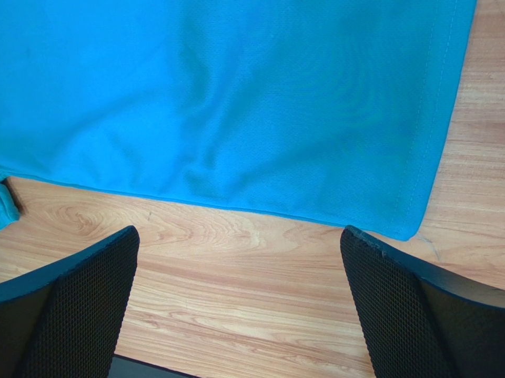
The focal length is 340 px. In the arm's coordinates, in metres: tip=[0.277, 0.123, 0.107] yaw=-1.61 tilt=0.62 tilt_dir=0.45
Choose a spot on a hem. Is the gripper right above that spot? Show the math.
Hem: pixel (441, 105)
Spot straight below the gripper: (286, 169)
Gap right in the picture ≈ 0.086 m
Gap up in the picture ≈ 0.045 m
Picture right, in the arm's axes = (cos(yaw), sin(yaw)) = (cos(-1.61), sin(-1.61)) = (-0.039, -0.999)
Picture up, in the arm's axes = (-sin(yaw), cos(yaw)) = (0.999, -0.039)
Move = gap right · picture right + gap up · picture up = 0.086 · (-0.039, -0.999) + 0.045 · (0.999, -0.039) = (0.042, -0.088) m
Target = tip + move = (0.277, 0.123) + (0.042, -0.088) = (0.319, 0.035) m
Length of the move = √(0.042² + (-0.088)²) = 0.098 m
Lined up (within 0.02 m)? 0.098 ≥ 0.02, so no
